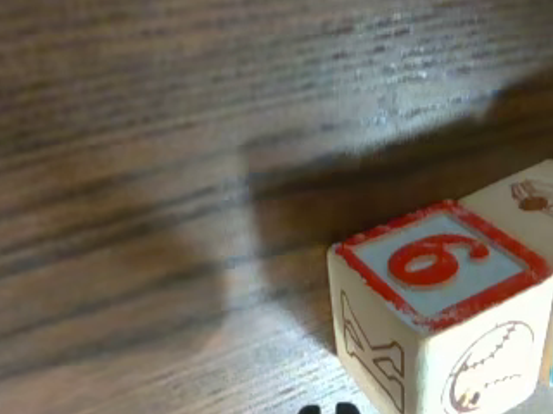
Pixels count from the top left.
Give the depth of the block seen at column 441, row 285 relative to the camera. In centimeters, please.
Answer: It's 9.3cm away.
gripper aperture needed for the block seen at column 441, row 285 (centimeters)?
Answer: roughly 4.2cm
